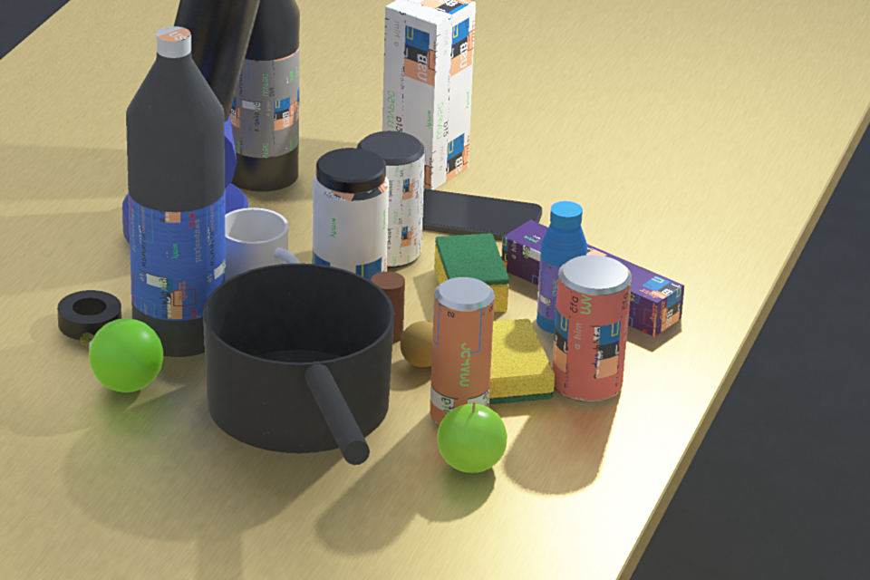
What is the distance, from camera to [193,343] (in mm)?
2524

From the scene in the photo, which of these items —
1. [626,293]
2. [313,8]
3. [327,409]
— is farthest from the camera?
[313,8]

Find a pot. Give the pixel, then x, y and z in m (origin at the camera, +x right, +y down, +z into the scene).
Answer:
[299, 332], at (-0.126, 0.039, 2.528)

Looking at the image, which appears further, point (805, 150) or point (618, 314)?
point (805, 150)

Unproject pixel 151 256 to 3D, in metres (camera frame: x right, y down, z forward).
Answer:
(-0.257, -0.030, 2.477)

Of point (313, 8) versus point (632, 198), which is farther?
point (313, 8)

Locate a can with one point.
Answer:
[591, 328]

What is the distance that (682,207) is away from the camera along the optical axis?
9.184 feet

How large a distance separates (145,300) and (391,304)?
0.237 metres

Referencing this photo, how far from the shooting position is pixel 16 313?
8.479 ft

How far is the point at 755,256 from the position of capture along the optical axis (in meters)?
2.718

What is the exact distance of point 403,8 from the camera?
107.73 inches

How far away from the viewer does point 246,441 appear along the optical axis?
2.410 meters

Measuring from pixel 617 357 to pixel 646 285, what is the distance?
0.476 feet

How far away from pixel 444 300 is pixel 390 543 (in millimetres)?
224

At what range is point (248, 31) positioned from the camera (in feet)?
8.510

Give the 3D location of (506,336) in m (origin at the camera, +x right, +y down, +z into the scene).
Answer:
(0.066, 0.043, 2.525)

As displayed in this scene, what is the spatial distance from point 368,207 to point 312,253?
0.296ft

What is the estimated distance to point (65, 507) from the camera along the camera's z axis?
2.323 metres
